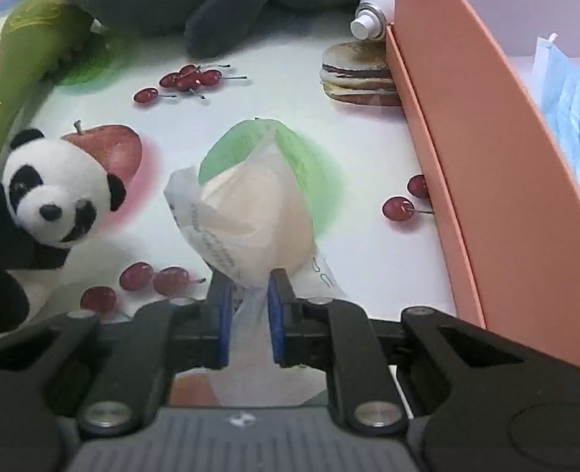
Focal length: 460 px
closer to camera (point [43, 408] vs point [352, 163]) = point [43, 408]
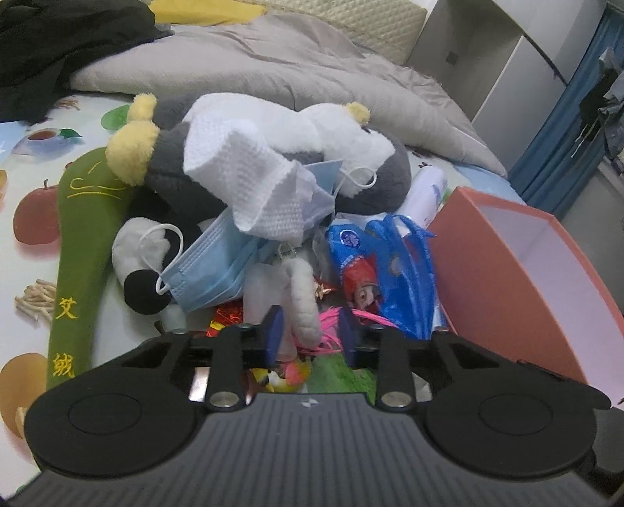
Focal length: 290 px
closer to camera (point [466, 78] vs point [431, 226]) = point [431, 226]
